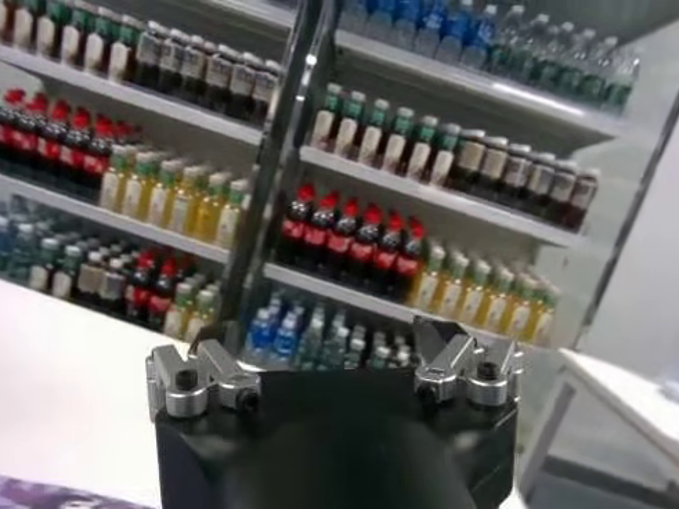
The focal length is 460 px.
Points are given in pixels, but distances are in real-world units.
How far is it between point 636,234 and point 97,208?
6.596 ft

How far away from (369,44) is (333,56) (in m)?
0.111

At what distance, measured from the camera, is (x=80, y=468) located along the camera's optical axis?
34.1cm

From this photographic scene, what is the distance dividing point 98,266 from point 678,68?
172.3 cm

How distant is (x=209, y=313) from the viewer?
140.2 centimetres

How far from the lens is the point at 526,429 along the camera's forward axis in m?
1.389

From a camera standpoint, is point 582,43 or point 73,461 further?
point 582,43

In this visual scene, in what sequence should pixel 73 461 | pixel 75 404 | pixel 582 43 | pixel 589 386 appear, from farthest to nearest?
pixel 582 43 → pixel 589 386 → pixel 75 404 → pixel 73 461

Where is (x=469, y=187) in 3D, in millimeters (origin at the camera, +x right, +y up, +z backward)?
(387, 200, -1370)

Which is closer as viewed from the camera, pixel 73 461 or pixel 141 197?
pixel 73 461

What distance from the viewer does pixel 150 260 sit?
1418 mm

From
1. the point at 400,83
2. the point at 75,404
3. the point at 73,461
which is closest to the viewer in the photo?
the point at 73,461

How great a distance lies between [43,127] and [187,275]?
59.9cm

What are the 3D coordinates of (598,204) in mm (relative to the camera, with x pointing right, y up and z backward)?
(760, 148, -1344)

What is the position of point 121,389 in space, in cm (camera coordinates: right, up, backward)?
(-21.6, -13.3, -44.8)

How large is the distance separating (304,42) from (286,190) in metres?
0.392

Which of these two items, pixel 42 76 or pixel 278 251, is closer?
pixel 278 251

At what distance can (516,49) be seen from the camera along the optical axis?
1.293 meters

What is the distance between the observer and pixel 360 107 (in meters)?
1.328

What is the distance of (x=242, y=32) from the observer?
1499 millimetres

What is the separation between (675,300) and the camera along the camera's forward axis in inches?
75.89

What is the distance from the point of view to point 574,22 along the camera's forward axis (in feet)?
4.776

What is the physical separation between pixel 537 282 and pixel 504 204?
0.852 ft
